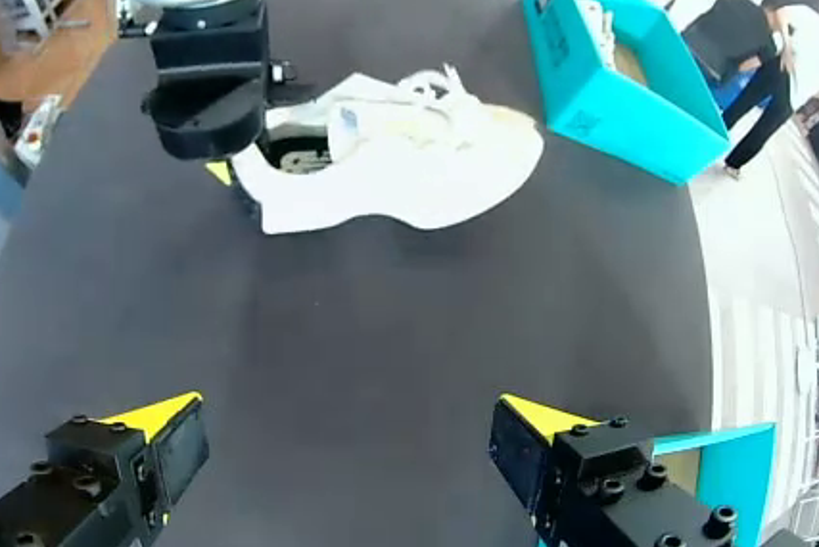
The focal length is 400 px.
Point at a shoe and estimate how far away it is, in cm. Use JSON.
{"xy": [421, 158], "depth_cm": 31.5}
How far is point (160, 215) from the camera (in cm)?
38.3
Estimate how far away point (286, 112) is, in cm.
33.8
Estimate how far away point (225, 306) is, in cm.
36.3
